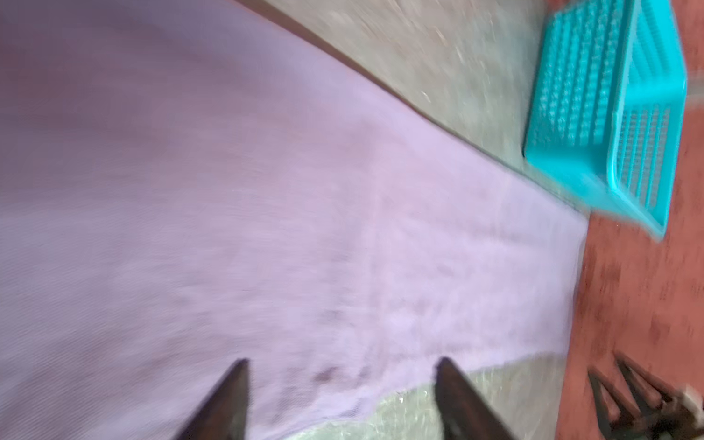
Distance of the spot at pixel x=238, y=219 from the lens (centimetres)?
I'd say 19.2 centimetres.
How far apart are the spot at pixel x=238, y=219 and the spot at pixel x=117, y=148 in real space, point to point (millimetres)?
Around 70 millimetres.
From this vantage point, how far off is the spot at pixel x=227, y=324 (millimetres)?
The spot at pixel x=227, y=324 sits about 196 millimetres away.
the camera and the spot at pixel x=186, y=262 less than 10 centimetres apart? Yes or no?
No
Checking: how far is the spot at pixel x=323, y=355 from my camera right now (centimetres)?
Maybe 24.7 centimetres.
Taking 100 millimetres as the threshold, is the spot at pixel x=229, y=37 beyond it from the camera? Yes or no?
Yes
